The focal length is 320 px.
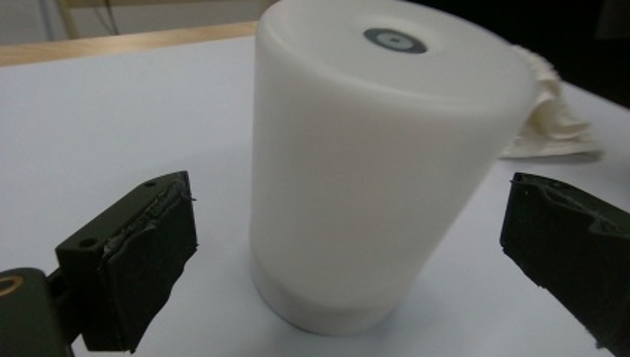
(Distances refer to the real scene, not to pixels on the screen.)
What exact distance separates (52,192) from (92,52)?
0.227 meters

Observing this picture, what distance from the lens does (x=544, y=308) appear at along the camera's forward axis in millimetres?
173

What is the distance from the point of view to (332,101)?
0.075 meters

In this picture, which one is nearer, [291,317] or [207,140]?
[291,317]

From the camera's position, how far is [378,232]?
97mm

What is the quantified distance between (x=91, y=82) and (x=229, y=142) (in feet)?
0.456

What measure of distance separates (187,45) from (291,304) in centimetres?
31.0

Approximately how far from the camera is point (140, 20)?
54.08 inches

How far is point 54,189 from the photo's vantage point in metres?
0.186

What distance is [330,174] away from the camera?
0.087m

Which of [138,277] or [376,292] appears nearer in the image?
[138,277]

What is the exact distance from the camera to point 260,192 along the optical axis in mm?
117

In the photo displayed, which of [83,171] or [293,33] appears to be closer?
[293,33]

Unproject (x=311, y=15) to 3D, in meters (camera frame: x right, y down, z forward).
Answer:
(-0.001, -0.049, 0.096)

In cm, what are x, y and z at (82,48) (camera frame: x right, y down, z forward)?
(-25.0, -14.0, 34.4)

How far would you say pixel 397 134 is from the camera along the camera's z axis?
0.074 metres

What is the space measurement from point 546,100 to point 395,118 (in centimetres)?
25.7

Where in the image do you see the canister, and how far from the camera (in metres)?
(372, 162), 0.080 metres
